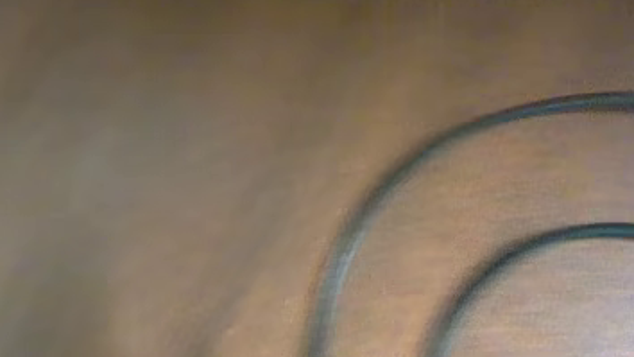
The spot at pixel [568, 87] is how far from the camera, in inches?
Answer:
12 inches.
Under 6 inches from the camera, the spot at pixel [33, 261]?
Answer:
No.
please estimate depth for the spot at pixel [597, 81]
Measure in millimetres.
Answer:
297 millimetres.
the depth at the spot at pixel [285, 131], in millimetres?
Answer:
335 millimetres.
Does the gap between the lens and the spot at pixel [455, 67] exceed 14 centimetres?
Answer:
Yes.
